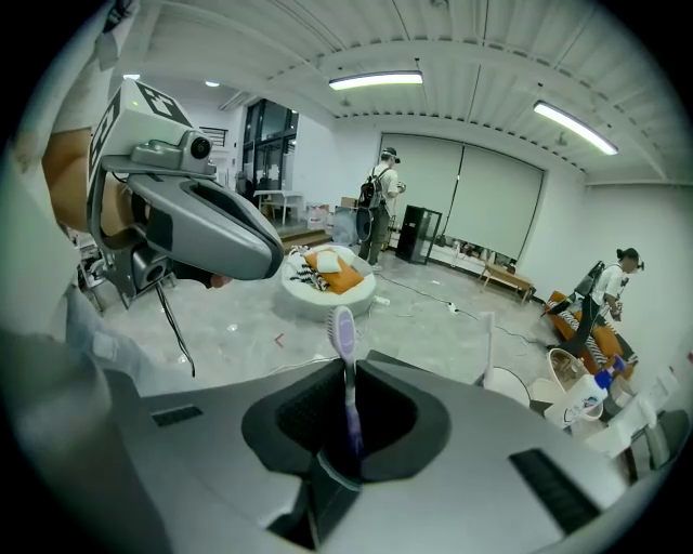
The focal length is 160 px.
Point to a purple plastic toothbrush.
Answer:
[343,330]

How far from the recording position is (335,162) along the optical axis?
360.5cm

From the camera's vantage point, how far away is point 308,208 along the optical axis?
394.1 cm

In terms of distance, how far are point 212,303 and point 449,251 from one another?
417.0cm

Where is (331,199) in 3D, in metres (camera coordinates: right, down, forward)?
(-0.485, -2.148, 4.027)

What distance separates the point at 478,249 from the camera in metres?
3.048

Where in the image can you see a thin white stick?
(489, 361)

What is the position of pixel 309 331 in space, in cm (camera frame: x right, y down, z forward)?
(-35.4, 43.8, 134.9)

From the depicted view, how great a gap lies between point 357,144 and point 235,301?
13.379 feet

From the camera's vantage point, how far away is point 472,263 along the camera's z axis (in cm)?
304.5

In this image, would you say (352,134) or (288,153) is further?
(288,153)

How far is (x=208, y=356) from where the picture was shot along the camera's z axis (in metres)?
0.940

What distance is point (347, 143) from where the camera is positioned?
3.277m

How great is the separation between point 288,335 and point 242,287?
1.001 m

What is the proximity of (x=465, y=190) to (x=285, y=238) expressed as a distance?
3.815 meters

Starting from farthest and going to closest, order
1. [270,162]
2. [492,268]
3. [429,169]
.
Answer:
[270,162] > [429,169] > [492,268]

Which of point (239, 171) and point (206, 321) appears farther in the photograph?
point (239, 171)

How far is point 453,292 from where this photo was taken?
7.546 ft

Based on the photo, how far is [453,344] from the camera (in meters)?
1.358
